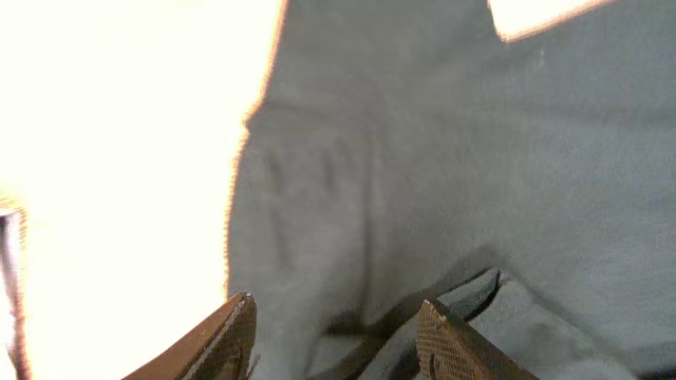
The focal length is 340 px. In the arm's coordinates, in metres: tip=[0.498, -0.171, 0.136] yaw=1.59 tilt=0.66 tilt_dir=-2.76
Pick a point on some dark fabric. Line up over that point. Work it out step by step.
Dark fabric: pixel (458, 154)
Going straight down, the gripper lands at: (394, 274)
Error right in the picture ~ 0.045 m
Error up in the picture ~ 0.078 m
Picture right, in the arm's axes = (cos(yaw), sin(yaw)) = (cos(1.59), sin(1.59)) = (-0.019, 1.000)
Picture up, in the arm's axes = (-sin(yaw), cos(yaw)) = (-1.000, -0.019)
Move = error right * picture right + error up * picture up = 0.045 * (-0.019, 1.000) + 0.078 * (-1.000, -0.019) = (-0.079, 0.044) m
New position = tip + move = (0.498, -0.171) + (-0.079, 0.044) = (0.419, -0.127) m
Length of the move = sqrt((-0.079)**2 + 0.044**2) = 0.090 m
Lined up before moving (within 0.02 m)? 0.090 >= 0.02, so no
